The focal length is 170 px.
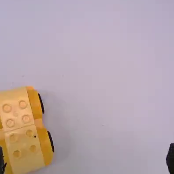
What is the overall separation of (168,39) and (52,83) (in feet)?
0.79

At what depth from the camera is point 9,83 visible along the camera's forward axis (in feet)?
0.73

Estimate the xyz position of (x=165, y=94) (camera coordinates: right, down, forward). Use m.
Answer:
(0.135, 0.014, 0.297)

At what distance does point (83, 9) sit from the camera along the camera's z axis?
0.29 m

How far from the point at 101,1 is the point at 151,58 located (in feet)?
0.44

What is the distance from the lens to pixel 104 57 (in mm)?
279

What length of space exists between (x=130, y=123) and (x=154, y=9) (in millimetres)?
234

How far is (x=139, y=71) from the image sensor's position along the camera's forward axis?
0.962 feet

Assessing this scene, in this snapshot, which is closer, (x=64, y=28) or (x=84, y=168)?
(x=84, y=168)

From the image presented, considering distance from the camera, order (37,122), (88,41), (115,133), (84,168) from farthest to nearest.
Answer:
(88,41)
(115,133)
(84,168)
(37,122)

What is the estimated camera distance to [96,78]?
26.4 centimetres

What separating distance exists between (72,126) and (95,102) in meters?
0.05

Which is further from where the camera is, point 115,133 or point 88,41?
point 88,41

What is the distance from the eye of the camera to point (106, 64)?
27.6cm

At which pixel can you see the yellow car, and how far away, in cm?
(17, 137), 17.2 cm

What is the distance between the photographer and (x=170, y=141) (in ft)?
0.91

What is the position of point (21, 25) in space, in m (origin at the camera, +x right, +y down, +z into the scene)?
(-0.095, -0.088, 0.249)

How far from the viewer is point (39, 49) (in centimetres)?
24.8
